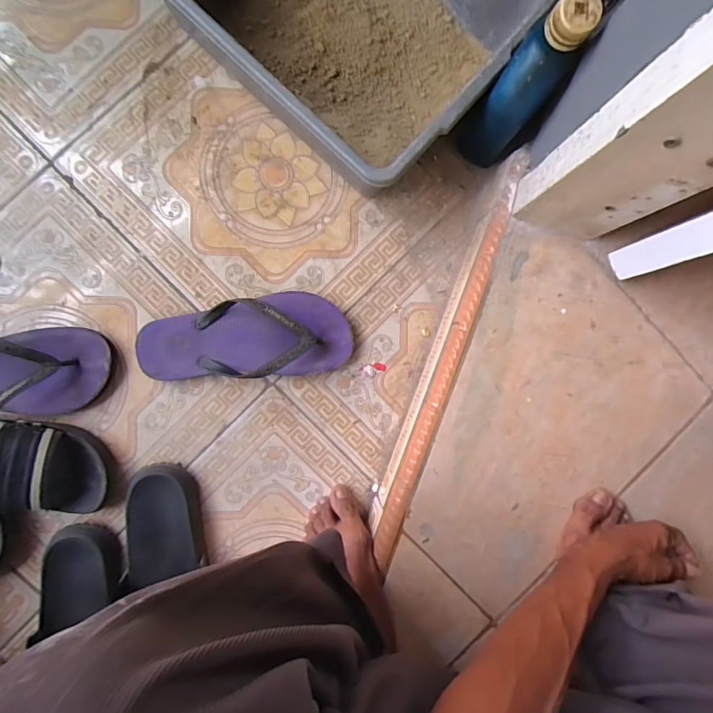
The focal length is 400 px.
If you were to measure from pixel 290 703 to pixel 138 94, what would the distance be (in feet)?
2.158

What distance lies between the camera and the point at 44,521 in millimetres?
529

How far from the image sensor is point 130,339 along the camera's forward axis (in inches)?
20.81

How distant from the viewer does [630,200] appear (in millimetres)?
393

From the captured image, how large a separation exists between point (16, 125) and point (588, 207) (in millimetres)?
707

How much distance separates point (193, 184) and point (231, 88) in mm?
139

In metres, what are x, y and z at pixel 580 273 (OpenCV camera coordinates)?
(0.277, -0.103, 0.499)

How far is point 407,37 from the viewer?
546 millimetres

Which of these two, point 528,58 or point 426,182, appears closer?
point 528,58

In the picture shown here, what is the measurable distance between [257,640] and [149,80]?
643mm

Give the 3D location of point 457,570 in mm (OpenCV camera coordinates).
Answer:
(124, 261, 492)

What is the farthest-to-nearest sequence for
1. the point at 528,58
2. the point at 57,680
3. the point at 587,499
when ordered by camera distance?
the point at 587,499, the point at 528,58, the point at 57,680

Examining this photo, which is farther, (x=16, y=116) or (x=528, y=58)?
(x=16, y=116)

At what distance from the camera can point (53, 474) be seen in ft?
1.661

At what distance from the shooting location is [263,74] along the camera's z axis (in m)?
0.415

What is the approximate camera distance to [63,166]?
1.696 ft

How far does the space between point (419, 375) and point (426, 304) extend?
0.099 metres

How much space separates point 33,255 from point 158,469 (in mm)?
323

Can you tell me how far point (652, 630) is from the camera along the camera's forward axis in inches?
13.64

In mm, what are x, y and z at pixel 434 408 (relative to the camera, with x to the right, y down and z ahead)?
(94, 63, 492)

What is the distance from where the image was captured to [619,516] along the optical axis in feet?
1.598

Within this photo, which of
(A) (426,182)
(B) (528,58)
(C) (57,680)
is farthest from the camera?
(A) (426,182)

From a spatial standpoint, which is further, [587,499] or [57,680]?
[587,499]
